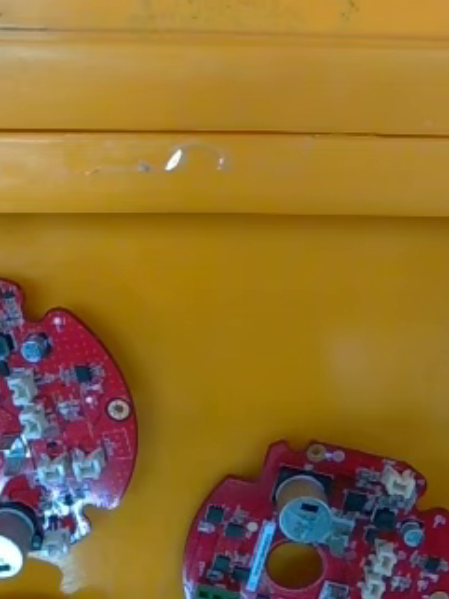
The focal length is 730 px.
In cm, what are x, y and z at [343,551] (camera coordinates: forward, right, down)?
(24.1, 4.0, 8.3)

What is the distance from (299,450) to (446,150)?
11.6 centimetres

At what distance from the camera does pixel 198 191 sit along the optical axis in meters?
0.14

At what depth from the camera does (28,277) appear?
0.689 ft

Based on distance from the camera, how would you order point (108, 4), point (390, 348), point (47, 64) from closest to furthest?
point (47, 64) < point (108, 4) < point (390, 348)

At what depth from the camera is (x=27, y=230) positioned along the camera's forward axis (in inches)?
8.11

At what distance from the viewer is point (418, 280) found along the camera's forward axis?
0.23m

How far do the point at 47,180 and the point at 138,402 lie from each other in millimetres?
103

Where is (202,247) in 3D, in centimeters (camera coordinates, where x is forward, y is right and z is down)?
(21.6, -0.7, -1.5)

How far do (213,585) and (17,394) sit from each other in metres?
0.10

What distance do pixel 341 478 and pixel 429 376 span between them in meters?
0.04

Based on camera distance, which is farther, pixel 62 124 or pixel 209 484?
pixel 209 484

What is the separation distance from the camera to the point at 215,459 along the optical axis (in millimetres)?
237

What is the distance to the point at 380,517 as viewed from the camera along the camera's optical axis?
0.770 ft

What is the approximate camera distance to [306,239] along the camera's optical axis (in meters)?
0.22

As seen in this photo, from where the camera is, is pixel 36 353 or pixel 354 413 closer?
pixel 36 353

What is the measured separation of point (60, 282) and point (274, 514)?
103 mm

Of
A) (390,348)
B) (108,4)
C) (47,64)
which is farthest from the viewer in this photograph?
(390,348)

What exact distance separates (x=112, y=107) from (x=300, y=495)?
133 mm

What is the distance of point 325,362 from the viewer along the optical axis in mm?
232

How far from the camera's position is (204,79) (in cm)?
14.0

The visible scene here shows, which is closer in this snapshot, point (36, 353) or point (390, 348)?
point (36, 353)

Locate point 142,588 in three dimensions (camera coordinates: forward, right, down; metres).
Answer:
(0.248, -0.028, 0.102)
